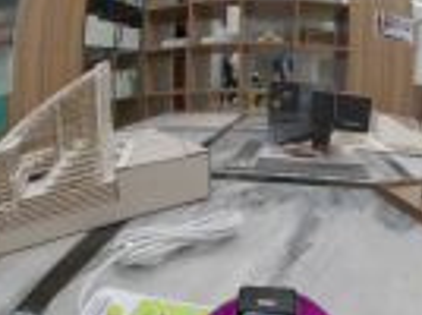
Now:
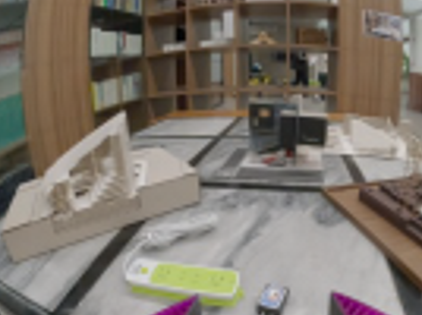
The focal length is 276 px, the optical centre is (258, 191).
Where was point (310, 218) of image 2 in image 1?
[374, 222]
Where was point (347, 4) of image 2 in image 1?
[358, 4]
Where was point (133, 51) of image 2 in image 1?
[130, 45]
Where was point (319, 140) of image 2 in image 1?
[362, 125]
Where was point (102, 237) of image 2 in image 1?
[60, 244]
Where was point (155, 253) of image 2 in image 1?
[138, 276]
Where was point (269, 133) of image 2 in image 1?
[291, 120]
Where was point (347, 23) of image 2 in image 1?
[358, 24]
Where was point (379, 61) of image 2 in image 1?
[390, 64]
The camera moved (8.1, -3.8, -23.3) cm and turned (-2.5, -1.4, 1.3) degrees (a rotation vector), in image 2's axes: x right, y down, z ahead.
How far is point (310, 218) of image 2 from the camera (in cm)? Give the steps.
In image 1: (374, 222)
Lens distortion: too large to triangulate
Depth by eye ~ 66.4 cm
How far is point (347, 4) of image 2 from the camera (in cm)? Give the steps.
In image 1: (358, 4)
Lens distortion: too large to triangulate
Depth by eye ~ 233.9 cm
